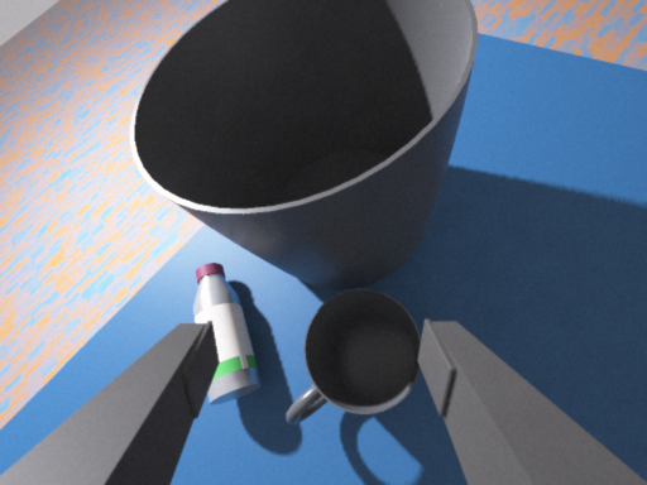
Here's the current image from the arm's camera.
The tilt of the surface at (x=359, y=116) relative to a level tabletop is 83°.
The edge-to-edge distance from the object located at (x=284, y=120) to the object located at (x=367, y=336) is 0.015m.
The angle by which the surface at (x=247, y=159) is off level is 84°.
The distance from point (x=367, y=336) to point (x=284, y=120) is 0.248m.
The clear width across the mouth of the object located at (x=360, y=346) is 0.082m.
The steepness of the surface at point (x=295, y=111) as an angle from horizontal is 84°.
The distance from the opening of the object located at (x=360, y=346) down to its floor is 0.075m.
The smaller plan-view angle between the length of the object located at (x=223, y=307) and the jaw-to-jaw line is 68°.
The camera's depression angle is 61°.
